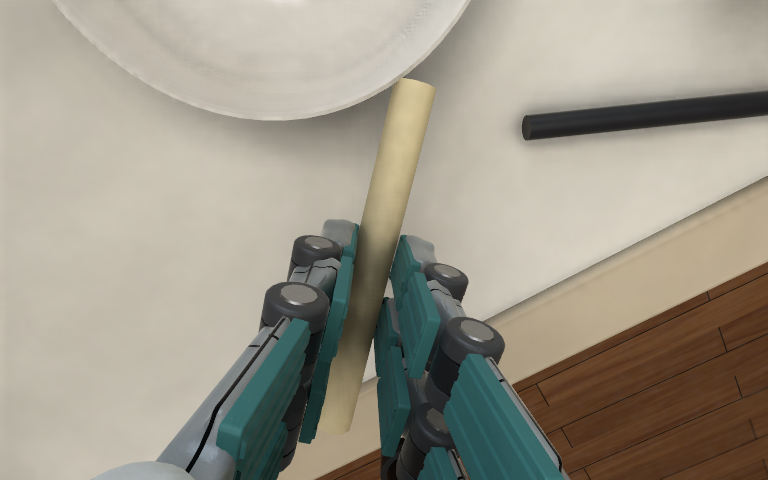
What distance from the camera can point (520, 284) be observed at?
0.231m

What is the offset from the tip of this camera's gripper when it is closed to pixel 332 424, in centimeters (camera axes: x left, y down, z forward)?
(1.4, 5.1, 1.7)

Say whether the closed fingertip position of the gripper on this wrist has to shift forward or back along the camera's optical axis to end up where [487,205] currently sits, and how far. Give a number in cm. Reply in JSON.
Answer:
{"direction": "forward", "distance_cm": 6.7}

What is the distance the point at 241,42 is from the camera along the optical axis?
0.169 m

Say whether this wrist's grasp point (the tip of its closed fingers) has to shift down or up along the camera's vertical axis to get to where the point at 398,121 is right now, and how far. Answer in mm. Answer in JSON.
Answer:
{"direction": "up", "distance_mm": 66}

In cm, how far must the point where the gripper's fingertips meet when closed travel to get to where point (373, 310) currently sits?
1.1

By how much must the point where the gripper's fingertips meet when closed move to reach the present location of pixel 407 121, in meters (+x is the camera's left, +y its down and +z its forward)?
(-0.015, -0.065, -0.004)

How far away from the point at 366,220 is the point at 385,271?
2.1 cm

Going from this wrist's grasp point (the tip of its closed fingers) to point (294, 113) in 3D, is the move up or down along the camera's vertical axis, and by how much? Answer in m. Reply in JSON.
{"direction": "up", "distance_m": 0.069}

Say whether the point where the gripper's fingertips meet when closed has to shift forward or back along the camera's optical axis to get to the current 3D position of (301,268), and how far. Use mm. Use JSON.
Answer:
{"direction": "back", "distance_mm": 28}

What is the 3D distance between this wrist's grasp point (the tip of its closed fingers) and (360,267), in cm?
1.5

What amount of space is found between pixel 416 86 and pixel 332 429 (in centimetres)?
13.6

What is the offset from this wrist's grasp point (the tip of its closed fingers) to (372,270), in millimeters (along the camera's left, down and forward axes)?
(-2, -12, 6)

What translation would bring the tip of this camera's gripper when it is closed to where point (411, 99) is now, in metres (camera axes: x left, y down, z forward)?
(-0.016, -0.073, -0.006)

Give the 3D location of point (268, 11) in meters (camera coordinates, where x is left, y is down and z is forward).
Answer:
(0.048, -0.096, 0.171)

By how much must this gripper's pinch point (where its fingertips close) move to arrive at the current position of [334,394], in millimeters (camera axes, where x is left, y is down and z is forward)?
(13, 38, 15)

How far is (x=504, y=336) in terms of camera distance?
237mm

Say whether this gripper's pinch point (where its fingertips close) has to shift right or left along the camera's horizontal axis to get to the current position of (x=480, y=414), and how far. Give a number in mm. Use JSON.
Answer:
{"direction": "right", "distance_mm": 26}

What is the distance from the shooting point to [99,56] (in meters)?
0.182
